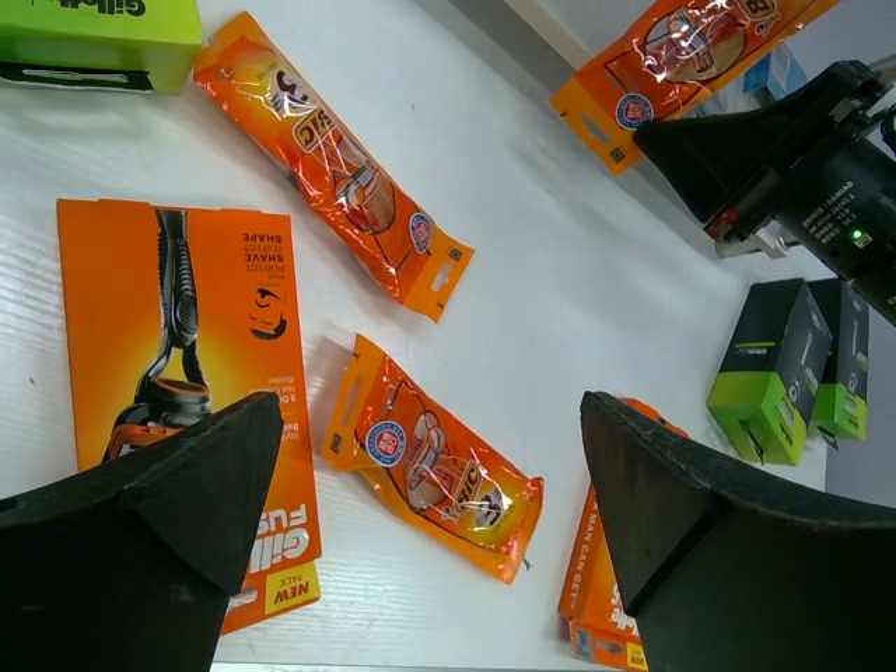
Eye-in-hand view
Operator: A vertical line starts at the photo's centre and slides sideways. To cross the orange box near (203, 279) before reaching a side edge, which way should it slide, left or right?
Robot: left
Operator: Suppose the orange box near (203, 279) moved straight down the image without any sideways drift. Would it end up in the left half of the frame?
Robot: yes
